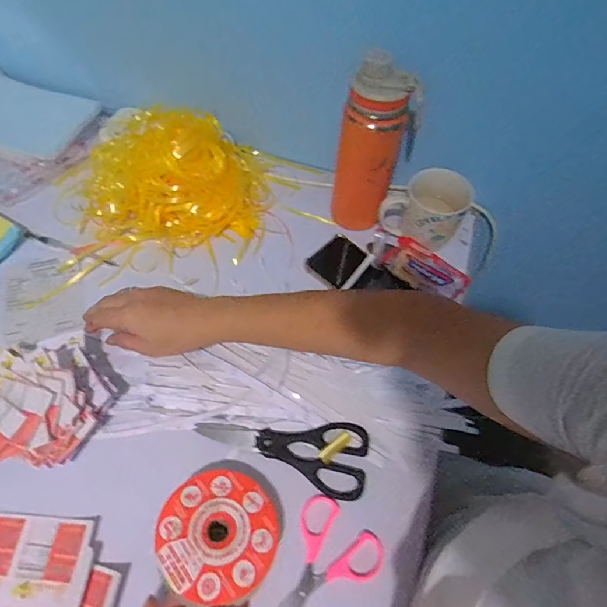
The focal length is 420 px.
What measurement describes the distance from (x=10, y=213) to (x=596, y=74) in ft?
2.33

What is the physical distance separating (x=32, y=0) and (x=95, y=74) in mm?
128

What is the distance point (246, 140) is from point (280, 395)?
492 millimetres

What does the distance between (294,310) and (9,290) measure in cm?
41.1

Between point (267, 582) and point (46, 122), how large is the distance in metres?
0.87

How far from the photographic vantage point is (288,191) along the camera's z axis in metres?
0.66

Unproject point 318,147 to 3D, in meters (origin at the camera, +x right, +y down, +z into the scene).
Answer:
(0.023, -0.253, 0.679)

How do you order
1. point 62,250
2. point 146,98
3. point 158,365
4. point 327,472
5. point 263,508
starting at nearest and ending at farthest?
1. point 263,508
2. point 327,472
3. point 158,365
4. point 62,250
5. point 146,98

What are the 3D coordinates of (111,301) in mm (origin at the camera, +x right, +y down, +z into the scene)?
(-208, -3, 441)

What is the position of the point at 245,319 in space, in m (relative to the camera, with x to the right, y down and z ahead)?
(-0.060, 0.017, 0.427)

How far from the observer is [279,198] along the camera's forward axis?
2.156 ft

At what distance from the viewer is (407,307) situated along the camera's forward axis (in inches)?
15.04

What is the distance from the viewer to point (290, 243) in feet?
2.00

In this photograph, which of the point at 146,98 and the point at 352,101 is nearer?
the point at 352,101

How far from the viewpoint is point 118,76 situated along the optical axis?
2.376ft

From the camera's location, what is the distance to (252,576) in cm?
35.5

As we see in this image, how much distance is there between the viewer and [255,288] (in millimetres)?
556

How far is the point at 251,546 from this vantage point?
14.72 inches

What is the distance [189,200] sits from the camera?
0.58m

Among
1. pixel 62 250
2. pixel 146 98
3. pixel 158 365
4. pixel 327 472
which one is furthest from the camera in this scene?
pixel 146 98

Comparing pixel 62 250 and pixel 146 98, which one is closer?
pixel 62 250

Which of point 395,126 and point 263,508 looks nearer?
point 263,508

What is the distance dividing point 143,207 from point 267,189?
0.632 ft
